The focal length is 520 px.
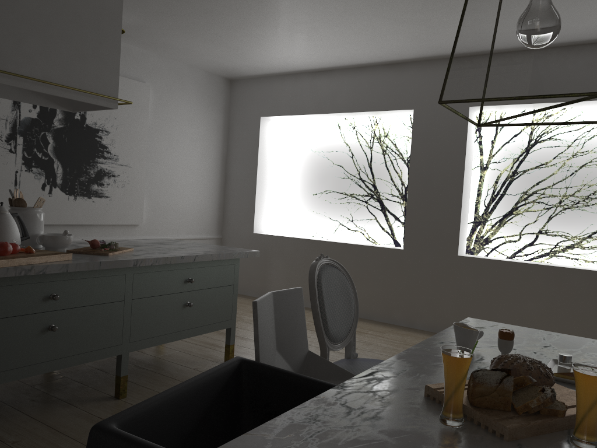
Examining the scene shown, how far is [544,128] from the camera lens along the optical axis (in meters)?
4.40

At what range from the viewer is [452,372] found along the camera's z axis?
1109 millimetres

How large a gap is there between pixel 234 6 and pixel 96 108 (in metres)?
1.32

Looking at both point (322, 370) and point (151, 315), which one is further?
point (151, 315)

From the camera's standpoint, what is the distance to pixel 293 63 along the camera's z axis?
494cm

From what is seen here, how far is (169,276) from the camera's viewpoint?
281cm

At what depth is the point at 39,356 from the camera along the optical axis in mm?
2227

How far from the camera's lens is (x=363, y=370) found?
208cm

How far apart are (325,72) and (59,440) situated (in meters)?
4.05

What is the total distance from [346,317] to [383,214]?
3.10m

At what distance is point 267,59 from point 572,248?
3.16 metres

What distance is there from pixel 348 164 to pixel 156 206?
2012 mm

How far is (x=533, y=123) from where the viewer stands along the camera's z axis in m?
1.24

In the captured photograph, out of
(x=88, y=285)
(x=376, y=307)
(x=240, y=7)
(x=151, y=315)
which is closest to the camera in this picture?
(x=88, y=285)

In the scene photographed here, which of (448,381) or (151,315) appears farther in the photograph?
(151,315)

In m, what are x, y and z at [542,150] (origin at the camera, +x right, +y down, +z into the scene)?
(2.08, -0.63, 4.41)

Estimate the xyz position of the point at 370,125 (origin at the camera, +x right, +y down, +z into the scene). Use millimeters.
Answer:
(740, -1009, 5312)

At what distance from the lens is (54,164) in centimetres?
412

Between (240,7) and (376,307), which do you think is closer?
(240,7)

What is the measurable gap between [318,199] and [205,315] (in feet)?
9.25

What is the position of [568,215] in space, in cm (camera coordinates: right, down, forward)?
(225, -7, 430)

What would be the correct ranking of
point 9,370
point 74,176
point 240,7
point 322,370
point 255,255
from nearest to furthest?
point 322,370, point 9,370, point 255,255, point 240,7, point 74,176

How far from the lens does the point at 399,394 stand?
4.25ft
